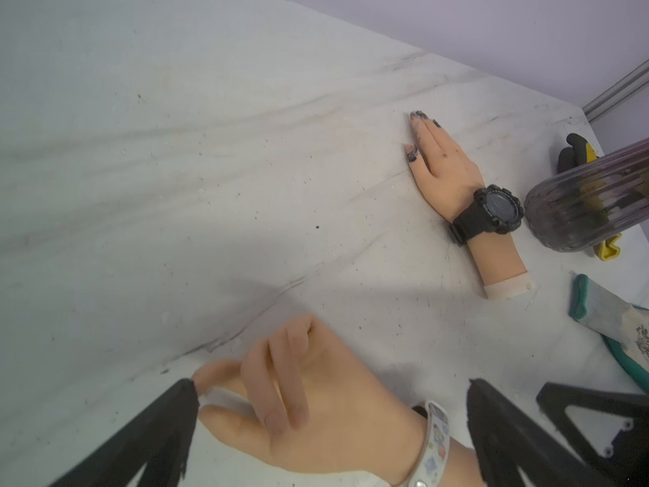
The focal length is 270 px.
Question: After a vertical cut through the gripper's center, which piece, right or left, should I keep to get rid of the black watch?
[1] left
[2] right
Answer: 1

Question: Would the black watch be on the left or right hand side of a person facing the camera head-on?
[1] left
[2] right
Answer: 1

